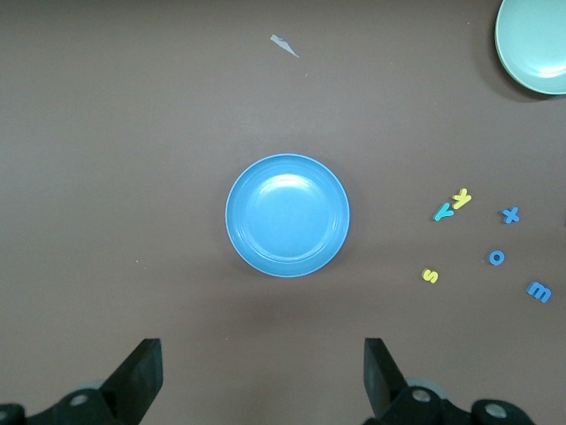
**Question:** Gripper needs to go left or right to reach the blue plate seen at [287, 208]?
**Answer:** Right.

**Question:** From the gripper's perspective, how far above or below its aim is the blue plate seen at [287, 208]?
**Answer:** Up by 1.6 inches.

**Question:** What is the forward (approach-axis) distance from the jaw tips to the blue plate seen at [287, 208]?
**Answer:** Around 15.9 inches.

